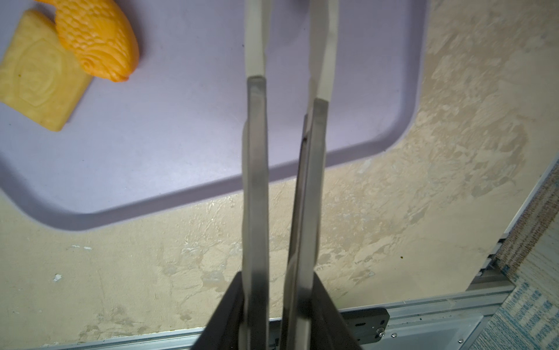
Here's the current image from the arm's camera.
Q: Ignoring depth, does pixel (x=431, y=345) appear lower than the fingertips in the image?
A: Yes.
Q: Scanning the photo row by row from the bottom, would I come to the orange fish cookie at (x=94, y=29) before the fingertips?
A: No.
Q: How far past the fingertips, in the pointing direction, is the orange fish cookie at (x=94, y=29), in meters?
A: About 0.065 m.
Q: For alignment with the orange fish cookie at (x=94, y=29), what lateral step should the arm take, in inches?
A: 4.0 in left.
